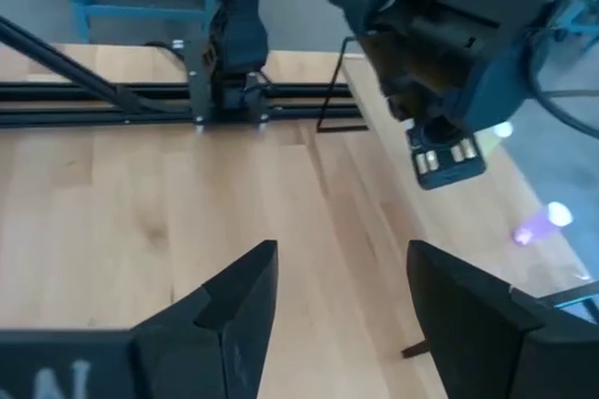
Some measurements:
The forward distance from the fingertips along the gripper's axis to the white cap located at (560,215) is 9.9 inches.
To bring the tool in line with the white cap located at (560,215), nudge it right.
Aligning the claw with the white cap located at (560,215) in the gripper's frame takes 10.5 inches to the right and 3.8 inches down.
